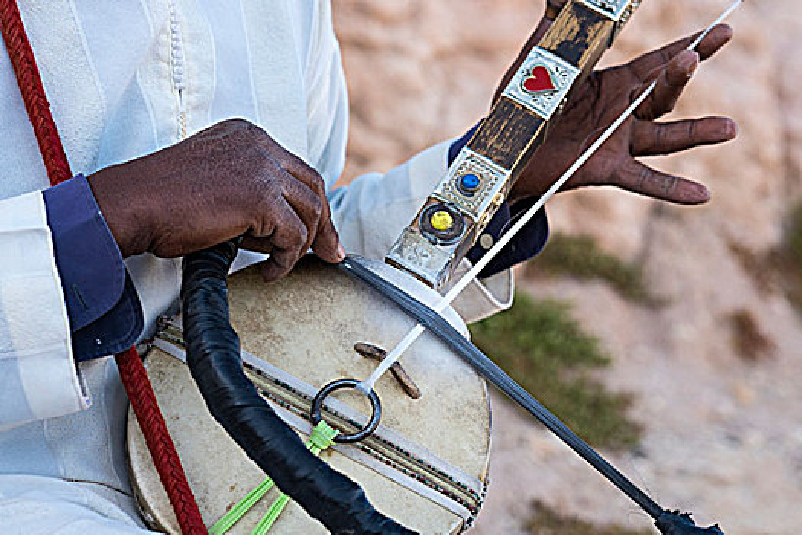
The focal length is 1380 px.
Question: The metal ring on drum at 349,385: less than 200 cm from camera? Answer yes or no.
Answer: yes

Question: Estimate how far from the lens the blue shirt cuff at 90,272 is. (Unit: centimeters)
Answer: Depth: 64.9 cm.

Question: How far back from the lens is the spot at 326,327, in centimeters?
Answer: The spot at 326,327 sits about 76.2 cm away.

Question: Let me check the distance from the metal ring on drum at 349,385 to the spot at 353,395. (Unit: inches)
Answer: About 0.4 in apart.

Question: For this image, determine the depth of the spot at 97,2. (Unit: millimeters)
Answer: Its depth is about 731 mm.

